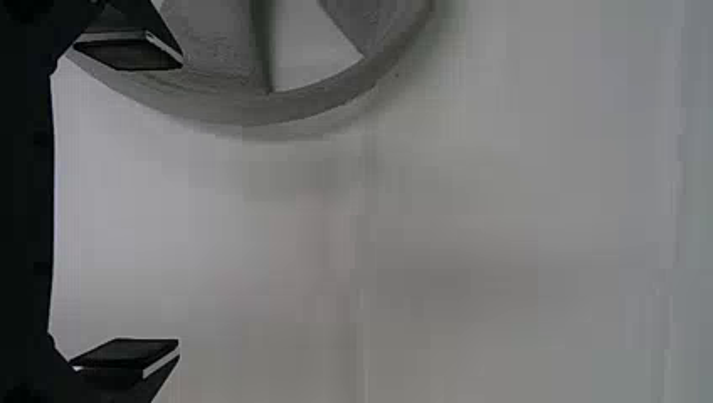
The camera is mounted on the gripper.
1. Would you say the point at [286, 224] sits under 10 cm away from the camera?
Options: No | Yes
No
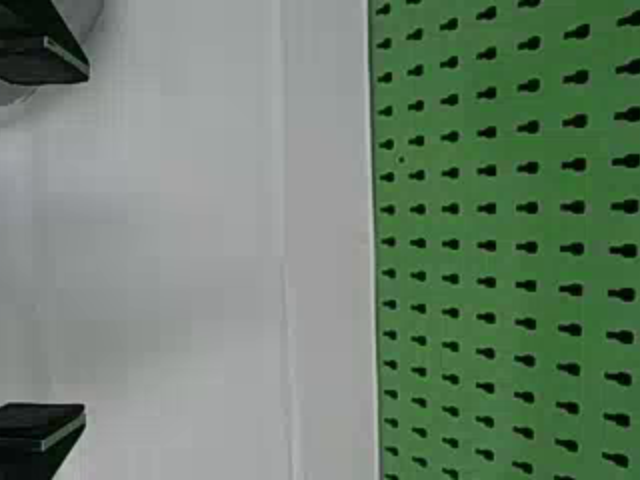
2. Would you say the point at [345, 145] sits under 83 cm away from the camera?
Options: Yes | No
Yes
